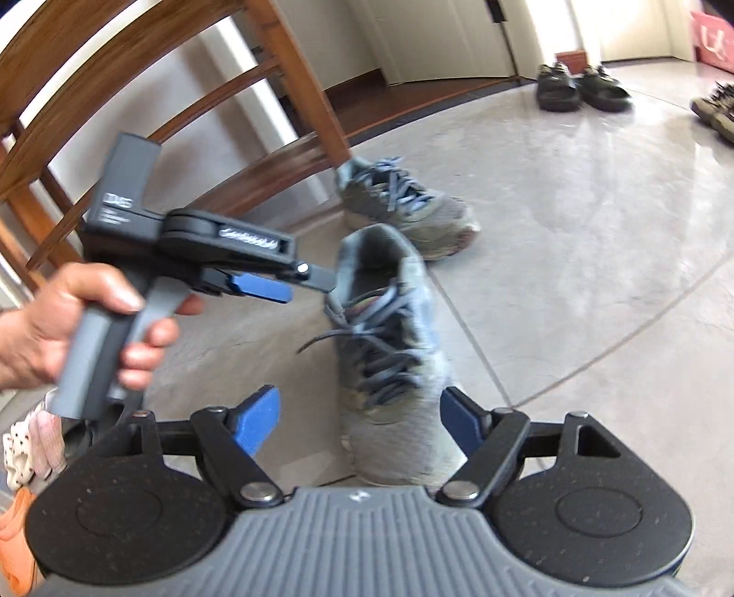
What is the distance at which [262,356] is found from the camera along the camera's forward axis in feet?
1.33

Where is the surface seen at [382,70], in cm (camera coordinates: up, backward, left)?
(116.4, -139.6, -10.7)

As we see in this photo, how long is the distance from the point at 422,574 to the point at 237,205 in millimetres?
583

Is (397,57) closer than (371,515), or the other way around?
(371,515)

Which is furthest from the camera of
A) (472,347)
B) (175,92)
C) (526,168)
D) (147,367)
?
(175,92)

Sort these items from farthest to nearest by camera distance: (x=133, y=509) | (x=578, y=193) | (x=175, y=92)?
(x=175, y=92) > (x=578, y=193) > (x=133, y=509)

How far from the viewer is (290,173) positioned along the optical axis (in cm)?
53.3

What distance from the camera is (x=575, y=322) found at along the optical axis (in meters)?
0.26

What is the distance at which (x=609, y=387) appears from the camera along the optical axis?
0.21 metres

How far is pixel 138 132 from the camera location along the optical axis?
0.68 meters

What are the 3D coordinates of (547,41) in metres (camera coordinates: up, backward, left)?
(0.808, -0.688, -0.566)

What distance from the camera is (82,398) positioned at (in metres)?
0.15

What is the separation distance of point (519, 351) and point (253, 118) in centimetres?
80.1

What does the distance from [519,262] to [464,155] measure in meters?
0.33

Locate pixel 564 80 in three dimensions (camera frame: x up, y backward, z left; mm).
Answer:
(510, -545, -459)

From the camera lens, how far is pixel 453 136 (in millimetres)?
651

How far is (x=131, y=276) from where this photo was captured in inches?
6.68

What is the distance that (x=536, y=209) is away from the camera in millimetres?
387

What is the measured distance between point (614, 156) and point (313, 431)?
0.58 meters

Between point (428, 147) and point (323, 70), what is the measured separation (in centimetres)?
149.5

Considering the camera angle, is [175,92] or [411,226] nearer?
[411,226]

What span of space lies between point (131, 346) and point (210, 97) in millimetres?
431

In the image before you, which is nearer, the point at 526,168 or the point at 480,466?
the point at 480,466
